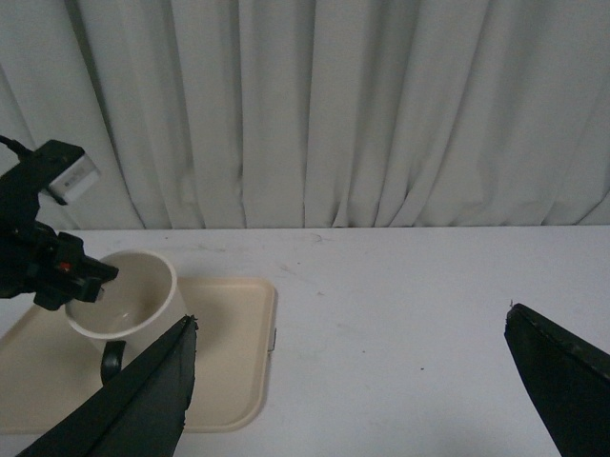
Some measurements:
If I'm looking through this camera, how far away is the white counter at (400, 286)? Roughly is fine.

The camera is 54 cm from the white counter at (400, 286).

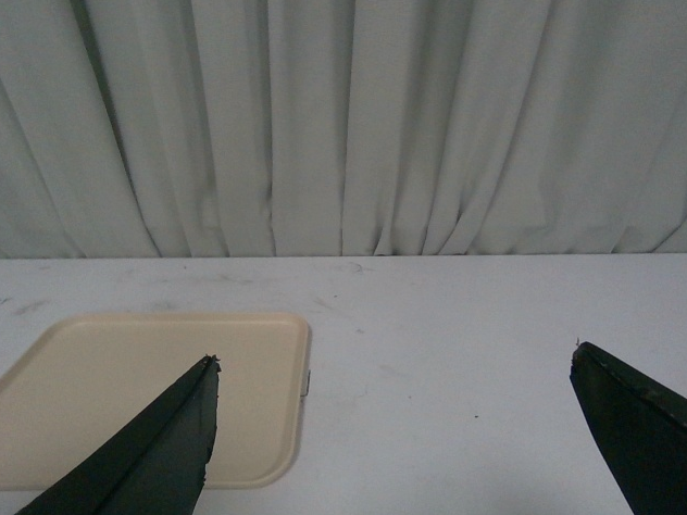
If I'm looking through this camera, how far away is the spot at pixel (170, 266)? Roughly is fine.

The camera is 65 cm from the spot at pixel (170, 266).

